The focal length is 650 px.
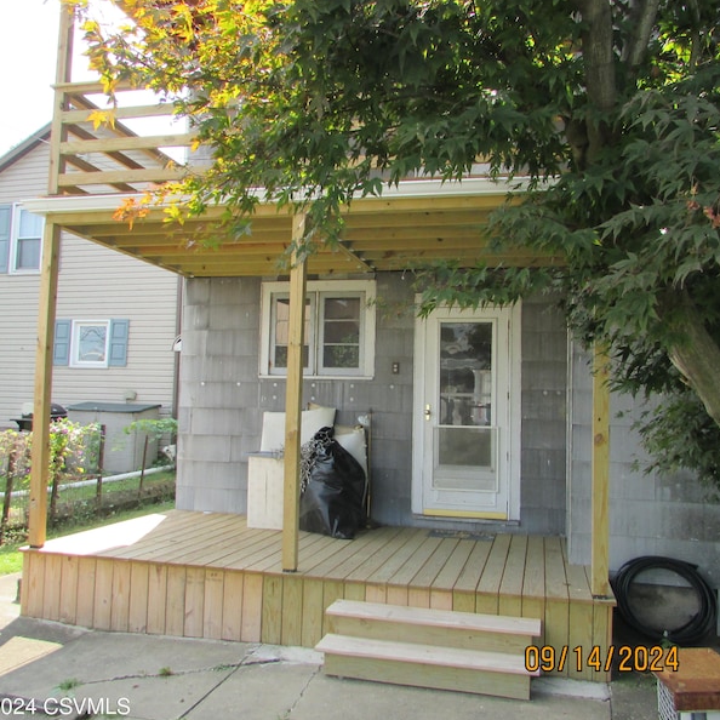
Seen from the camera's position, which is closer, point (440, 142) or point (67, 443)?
point (440, 142)

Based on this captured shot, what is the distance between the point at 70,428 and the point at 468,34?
600cm

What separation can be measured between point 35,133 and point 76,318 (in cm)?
350

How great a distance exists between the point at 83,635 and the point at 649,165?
426 cm

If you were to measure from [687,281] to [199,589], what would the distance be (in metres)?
3.44

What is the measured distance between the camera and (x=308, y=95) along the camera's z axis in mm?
2422

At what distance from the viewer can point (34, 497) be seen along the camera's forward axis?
4528 mm

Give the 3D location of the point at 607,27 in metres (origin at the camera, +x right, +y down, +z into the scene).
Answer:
(0.83, -1.12, 2.17)

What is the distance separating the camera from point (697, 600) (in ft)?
13.7

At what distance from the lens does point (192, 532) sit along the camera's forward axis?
5167 mm

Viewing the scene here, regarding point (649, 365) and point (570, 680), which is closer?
point (649, 365)

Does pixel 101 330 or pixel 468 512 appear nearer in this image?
pixel 468 512

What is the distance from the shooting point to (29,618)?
14.6ft

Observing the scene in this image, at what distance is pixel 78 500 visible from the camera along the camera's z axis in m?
6.98

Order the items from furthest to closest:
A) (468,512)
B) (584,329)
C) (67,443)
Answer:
(67,443), (468,512), (584,329)

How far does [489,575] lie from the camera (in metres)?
4.05

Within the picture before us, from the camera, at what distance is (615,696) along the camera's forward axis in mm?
3400

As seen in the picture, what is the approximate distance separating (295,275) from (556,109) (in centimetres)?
232

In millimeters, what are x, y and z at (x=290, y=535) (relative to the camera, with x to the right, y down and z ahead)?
(-437, 1098, 4072)

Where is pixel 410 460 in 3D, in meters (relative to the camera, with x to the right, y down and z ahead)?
(0.43, 0.86, 5.60)

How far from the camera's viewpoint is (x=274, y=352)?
6.03 metres

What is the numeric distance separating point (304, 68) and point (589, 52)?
97 cm

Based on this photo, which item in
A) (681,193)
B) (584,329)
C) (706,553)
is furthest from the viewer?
(706,553)
